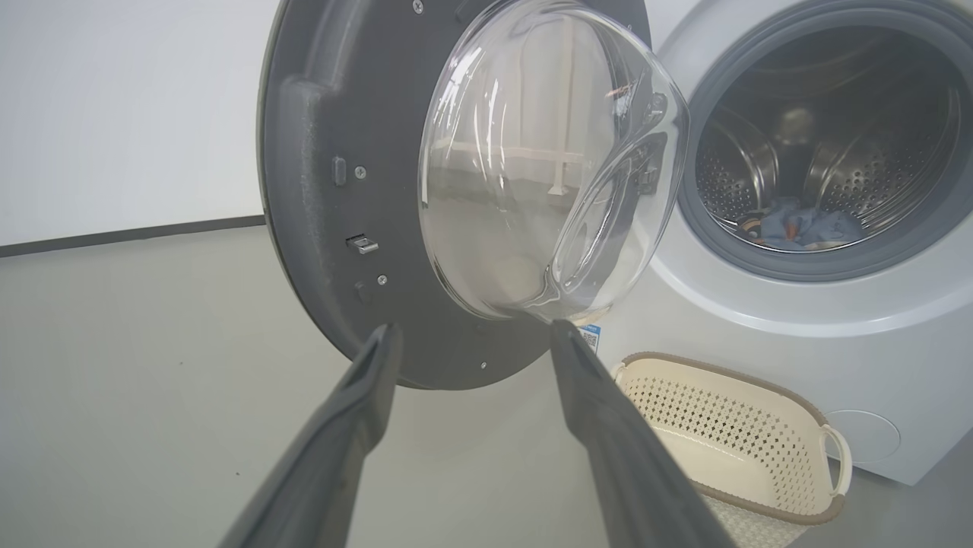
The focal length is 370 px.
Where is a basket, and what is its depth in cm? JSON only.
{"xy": [741, 431], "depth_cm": 55.7}
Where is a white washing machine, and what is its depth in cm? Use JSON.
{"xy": [836, 318], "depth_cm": 46.5}
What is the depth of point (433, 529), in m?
0.494
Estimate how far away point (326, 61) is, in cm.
19.3
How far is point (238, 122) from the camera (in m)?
1.216
